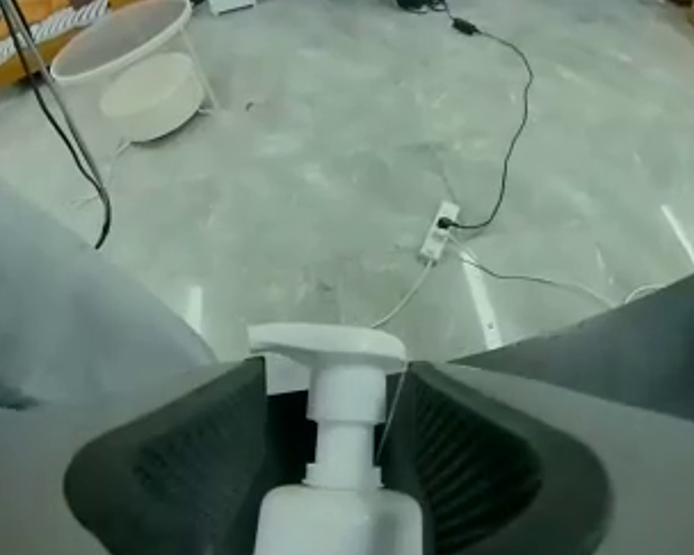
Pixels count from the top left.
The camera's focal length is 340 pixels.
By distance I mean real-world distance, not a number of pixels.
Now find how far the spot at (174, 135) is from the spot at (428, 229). My estimate is 119 centimetres.
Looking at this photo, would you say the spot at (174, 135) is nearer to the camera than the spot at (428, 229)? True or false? False.
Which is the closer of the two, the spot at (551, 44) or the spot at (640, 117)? I'd say the spot at (640, 117).
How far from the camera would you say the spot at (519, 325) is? Roughly 92 centimetres.
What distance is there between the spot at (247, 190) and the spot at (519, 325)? 99 centimetres or so.
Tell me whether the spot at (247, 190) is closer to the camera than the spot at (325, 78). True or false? True.
